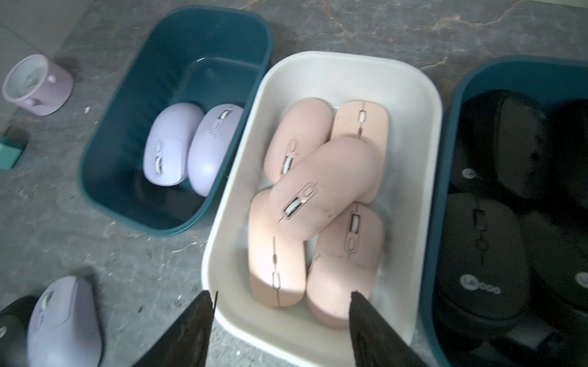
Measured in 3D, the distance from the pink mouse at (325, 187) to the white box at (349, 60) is 12 cm.
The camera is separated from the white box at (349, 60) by 19 cm.
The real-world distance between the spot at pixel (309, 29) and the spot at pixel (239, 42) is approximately 11 cm.
